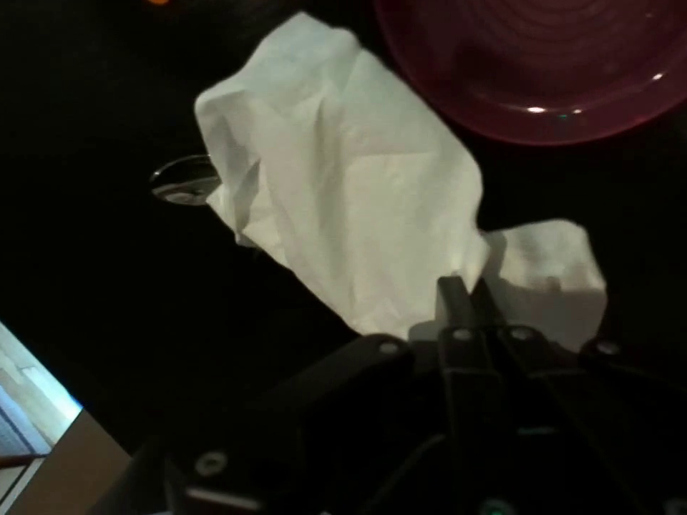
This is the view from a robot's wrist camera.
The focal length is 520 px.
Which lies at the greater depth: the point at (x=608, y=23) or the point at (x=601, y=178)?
the point at (x=601, y=178)
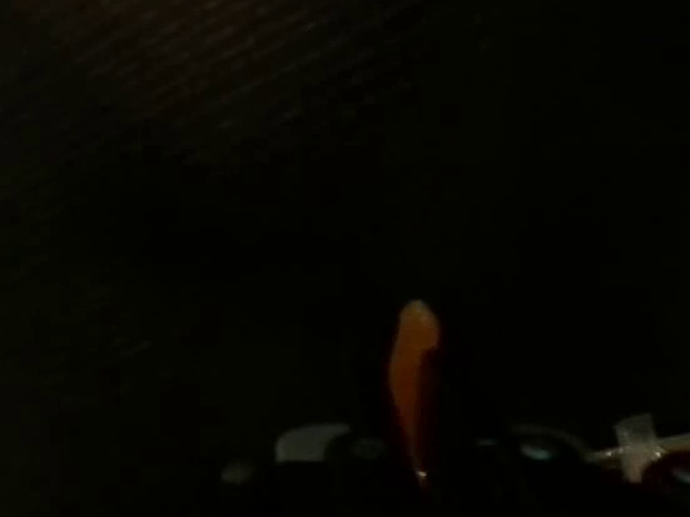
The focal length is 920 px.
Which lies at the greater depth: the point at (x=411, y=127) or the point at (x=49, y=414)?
the point at (x=49, y=414)
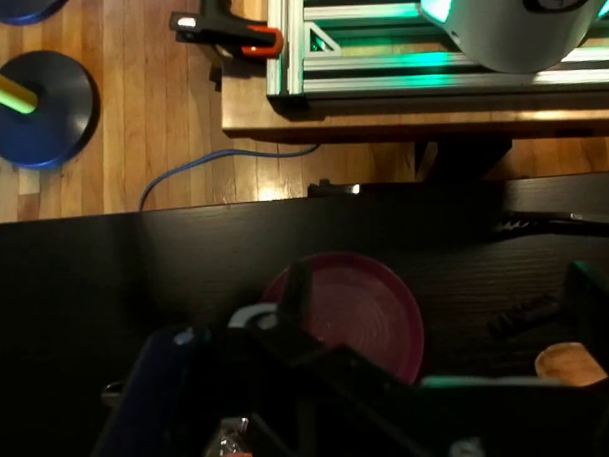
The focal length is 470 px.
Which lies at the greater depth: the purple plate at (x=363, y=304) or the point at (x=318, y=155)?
the point at (x=318, y=155)
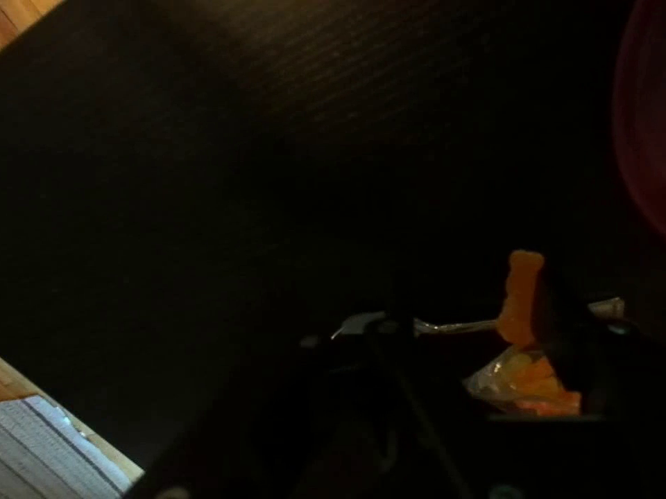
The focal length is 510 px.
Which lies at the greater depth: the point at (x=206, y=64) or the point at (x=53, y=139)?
the point at (x=53, y=139)
